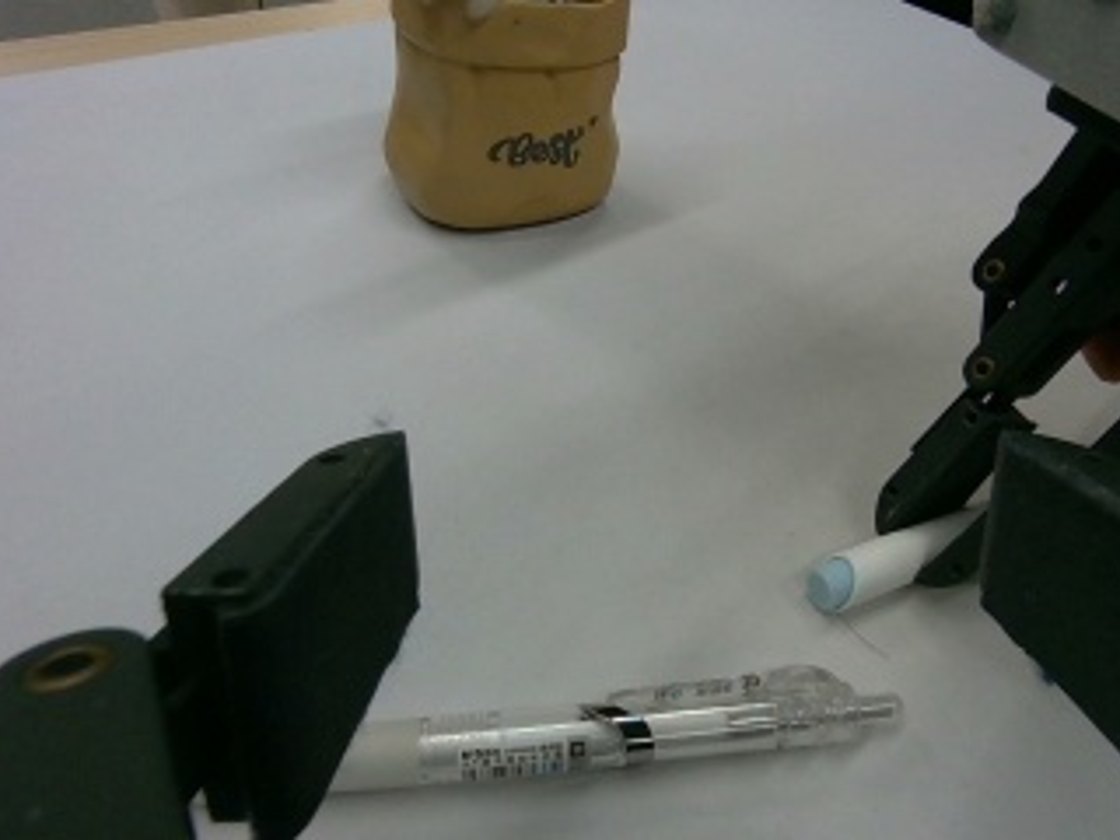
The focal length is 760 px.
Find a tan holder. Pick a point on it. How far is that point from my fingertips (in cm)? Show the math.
Where the fingertips would meet: at (704, 471), depth ≈ 11.4 cm
Tan holder: at (498, 145), depth ≈ 24.8 cm
Forward = object depth − fingertip depth = 24.8 − 11.4 = 13.4 cm
Right of the fingertips ≈ -5.6 cm
Down from the fingertips ≈ -9.7 cm
Straight-line distance = √(forward² + right² + down²) = √(13.4² + (-5.6)² + (-9.7)²) = 17.5 cm
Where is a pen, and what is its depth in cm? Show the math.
Position in the image: (785, 708)
Edges: (611, 694), (619, 764)
Size in pixels = √((619 − 611)² + (764 − 694)²) = 70 px
Actual size ≈ 1.3 cm
Distance = focal length × actual size / size in pixels = 760 × 1.3 / 70 = 14.1 cm
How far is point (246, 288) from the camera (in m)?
0.24
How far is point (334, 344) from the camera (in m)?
0.22
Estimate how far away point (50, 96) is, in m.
0.31
